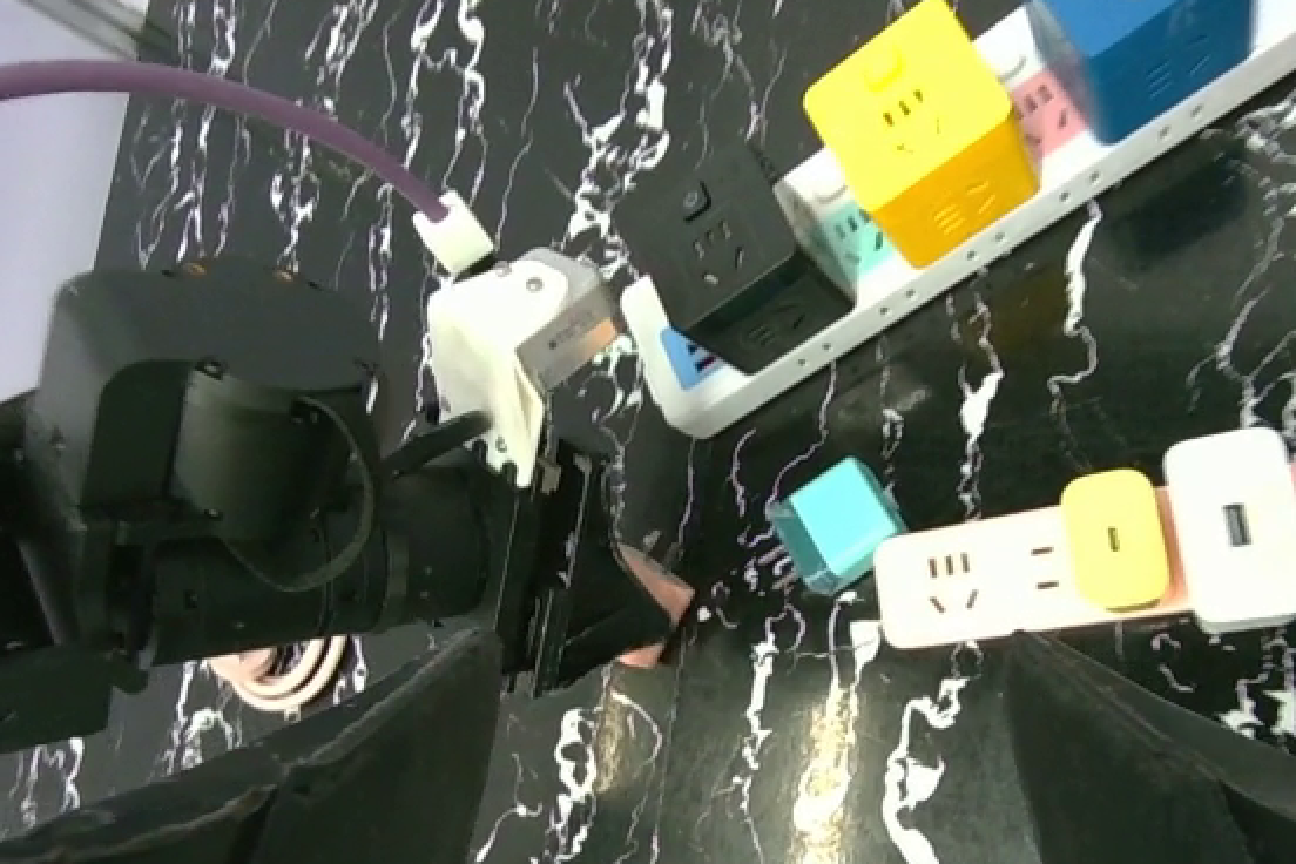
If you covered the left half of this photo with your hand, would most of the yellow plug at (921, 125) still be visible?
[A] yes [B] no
A
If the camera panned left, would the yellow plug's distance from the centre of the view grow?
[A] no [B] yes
B
